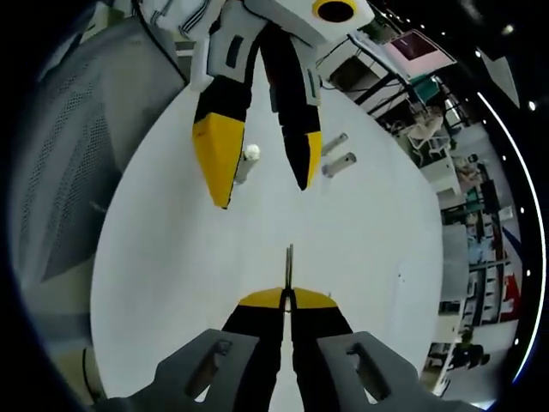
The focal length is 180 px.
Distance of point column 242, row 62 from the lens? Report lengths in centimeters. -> 7.5 cm.
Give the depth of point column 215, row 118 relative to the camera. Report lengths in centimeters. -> 7.3 cm.
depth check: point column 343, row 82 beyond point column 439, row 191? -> No.
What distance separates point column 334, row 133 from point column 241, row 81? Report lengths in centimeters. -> 33.2 cm.
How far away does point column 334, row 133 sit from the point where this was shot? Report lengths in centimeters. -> 36.6 cm.
